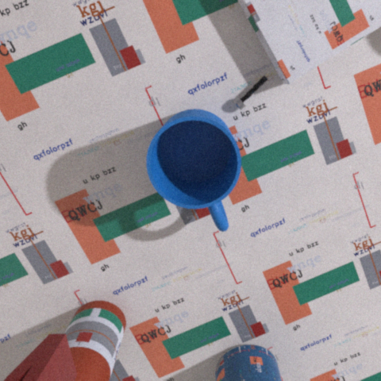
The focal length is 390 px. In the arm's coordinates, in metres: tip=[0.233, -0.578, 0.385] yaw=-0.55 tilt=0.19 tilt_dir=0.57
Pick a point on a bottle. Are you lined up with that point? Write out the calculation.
Bottle: at (95, 340)
Where the gripper would land: (212, 151)
Error right in the picture ≈ -0.113 m
Error up in the picture ≈ -0.162 m
Picture right, in the arm's axes = (cos(yaw), sin(yaw)) = (cos(-0.55), sin(-0.55)) = (0.853, -0.523)
Picture up, in the arm's axes = (-sin(yaw), cos(yaw)) = (0.523, 0.853)
Move = error right × picture right + error up × picture up = -0.113 × (0.853, -0.523) + (-0.162) × (0.523, 0.853) = (-0.181, -0.079) m
Goal = tip + move = (0.233, -0.578) + (-0.181, -0.079) = (0.052, -0.657) m
Distance to move = √((-0.181)² + (-0.079)²) = 0.197 m
Lined up (within 0.02 m)? 0.197 ≥ 0.02, so no
